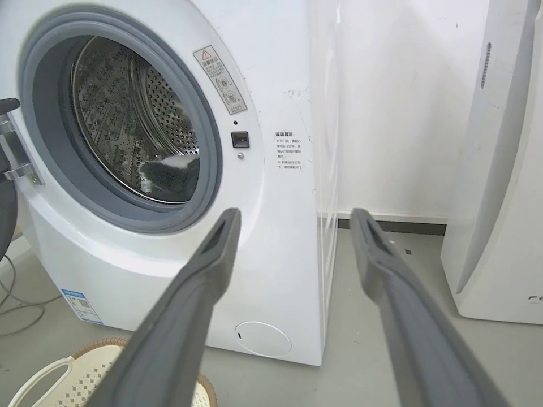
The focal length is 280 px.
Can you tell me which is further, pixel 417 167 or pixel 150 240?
pixel 417 167

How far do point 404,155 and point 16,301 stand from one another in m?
1.241

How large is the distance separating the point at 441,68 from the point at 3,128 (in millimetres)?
907

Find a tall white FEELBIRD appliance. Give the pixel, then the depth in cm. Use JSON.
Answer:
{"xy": [541, 198], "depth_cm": 41.3}

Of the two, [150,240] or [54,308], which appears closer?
[150,240]

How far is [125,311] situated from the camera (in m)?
0.631

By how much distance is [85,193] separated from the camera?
509mm

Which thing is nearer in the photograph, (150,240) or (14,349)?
(150,240)

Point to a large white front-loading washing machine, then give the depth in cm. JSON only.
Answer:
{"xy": [281, 266], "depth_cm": 43.0}

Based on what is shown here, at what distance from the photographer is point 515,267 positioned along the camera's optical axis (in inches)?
19.41

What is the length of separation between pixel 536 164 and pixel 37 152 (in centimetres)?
81.3

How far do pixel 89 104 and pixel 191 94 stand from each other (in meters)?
0.304

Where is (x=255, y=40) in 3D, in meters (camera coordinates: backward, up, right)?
(-0.284, 0.167, -0.016)

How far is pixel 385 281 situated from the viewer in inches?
3.07

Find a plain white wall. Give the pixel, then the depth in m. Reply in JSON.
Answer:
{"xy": [400, 113], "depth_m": 0.739}

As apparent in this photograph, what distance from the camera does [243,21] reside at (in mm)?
278

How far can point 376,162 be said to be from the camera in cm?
82.6

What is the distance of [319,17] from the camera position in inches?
12.87

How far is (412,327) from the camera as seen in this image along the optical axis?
64mm

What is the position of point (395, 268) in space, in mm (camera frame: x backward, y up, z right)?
(-80, -19, 36)
